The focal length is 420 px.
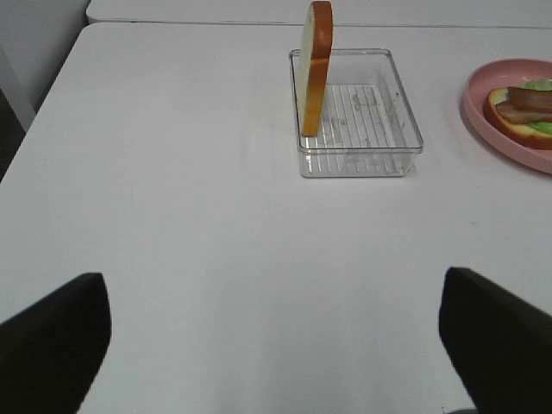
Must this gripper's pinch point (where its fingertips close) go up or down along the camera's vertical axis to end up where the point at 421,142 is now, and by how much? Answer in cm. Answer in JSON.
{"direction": "up", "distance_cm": 7.9}

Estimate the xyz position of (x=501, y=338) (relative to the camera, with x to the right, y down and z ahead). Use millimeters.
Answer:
(49, 33, 94)

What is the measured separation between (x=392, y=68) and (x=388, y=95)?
1.28 inches

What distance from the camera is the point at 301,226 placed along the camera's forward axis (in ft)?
1.43

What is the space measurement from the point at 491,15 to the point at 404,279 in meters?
0.56

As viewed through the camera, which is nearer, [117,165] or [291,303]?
[291,303]

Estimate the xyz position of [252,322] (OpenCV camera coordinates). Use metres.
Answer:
(-0.019, 0.116, 0.368)

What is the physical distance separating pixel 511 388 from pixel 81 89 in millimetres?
605

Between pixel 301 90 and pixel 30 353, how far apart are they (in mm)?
459

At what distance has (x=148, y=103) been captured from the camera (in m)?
0.56

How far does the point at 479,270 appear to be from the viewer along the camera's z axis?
1.331 ft

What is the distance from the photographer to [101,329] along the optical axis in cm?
11.5

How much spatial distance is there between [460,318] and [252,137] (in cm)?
42.9

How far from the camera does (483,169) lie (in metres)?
0.49

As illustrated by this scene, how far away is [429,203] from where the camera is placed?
0.46 meters

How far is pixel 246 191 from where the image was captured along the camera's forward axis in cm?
46.6

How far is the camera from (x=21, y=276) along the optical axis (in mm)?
394

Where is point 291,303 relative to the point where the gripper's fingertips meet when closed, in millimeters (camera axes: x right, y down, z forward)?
(15, 71, 259)

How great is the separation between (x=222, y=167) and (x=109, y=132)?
0.502ft

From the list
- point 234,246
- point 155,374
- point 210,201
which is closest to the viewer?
point 155,374

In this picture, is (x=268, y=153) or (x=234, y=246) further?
(x=268, y=153)

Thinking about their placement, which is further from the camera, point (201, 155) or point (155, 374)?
point (201, 155)

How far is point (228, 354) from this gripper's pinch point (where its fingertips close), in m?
0.26

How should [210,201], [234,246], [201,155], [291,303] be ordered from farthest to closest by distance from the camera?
1. [201,155]
2. [210,201]
3. [234,246]
4. [291,303]

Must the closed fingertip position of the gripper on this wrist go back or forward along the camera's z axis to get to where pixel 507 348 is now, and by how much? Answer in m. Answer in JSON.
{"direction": "back", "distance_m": 0.029}

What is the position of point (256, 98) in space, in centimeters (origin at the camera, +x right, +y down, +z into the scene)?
(-2.4, -12.0, 57.2)

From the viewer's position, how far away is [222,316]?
371mm
